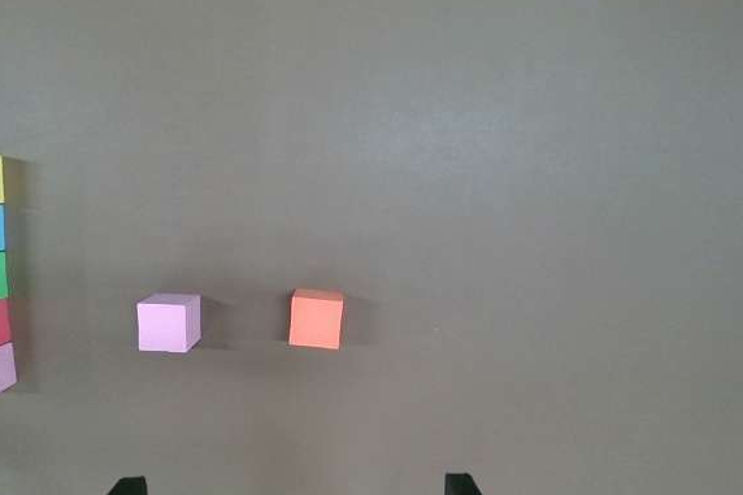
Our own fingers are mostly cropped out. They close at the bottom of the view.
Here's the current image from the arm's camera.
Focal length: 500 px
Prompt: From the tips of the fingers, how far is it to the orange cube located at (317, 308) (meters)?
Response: 0.44 metres

